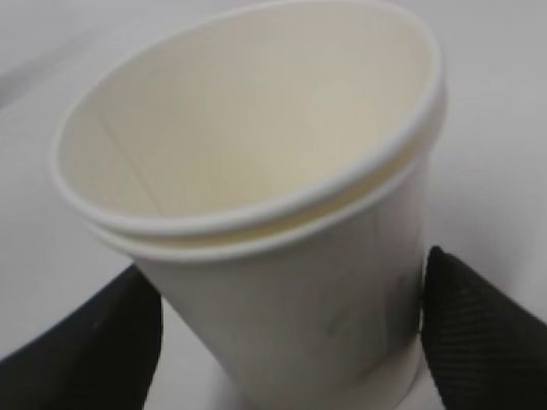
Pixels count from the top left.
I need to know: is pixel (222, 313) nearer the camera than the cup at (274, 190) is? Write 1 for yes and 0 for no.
1
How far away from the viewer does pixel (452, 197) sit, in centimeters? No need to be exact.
I'd estimate 18 cm.
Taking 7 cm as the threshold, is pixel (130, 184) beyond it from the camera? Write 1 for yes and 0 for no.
1
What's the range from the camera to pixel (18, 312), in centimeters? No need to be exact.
19 cm from the camera.
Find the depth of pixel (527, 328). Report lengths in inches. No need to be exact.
Somewhere near 3 in.
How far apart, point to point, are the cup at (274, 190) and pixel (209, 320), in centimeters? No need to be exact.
~6 cm
